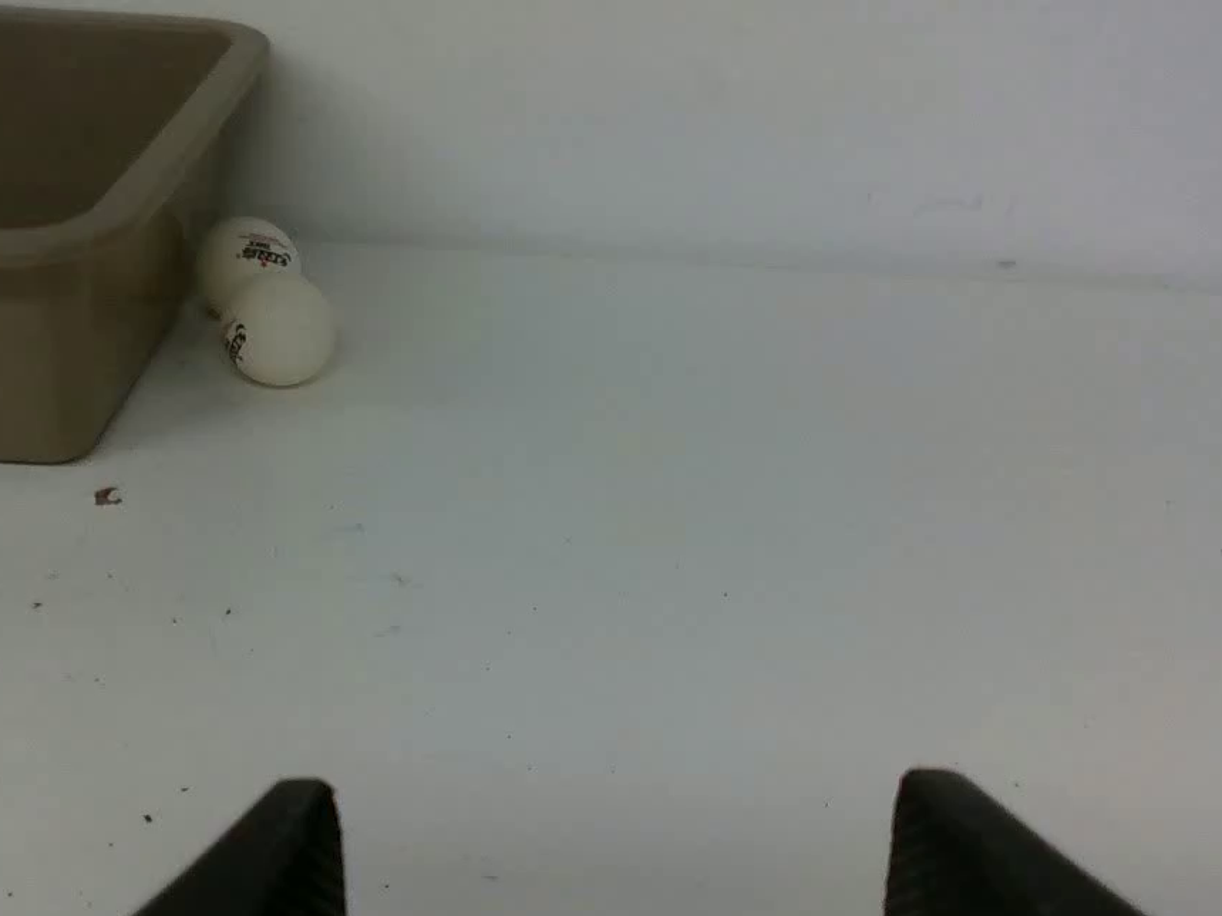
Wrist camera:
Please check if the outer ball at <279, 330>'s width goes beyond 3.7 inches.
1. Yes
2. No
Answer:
2.
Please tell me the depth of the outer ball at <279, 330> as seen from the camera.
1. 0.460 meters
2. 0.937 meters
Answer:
1.
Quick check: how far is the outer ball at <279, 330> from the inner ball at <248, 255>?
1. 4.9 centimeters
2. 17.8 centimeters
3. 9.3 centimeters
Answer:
1.
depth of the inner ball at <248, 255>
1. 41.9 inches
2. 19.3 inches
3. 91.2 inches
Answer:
2.
